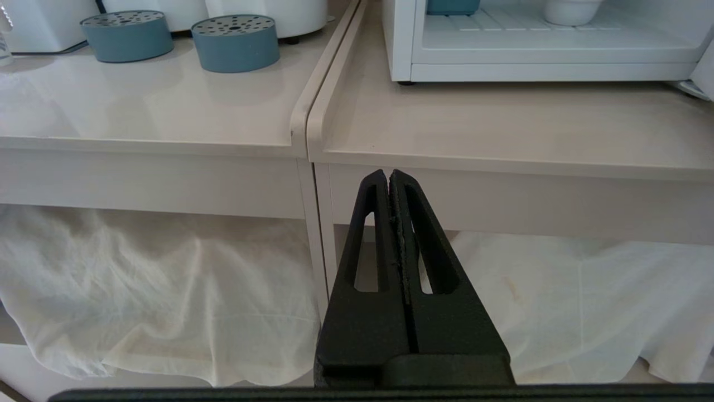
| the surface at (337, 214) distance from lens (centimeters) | 41 |
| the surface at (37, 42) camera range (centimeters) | 57 |
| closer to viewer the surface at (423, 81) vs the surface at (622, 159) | surface at (622, 159) |
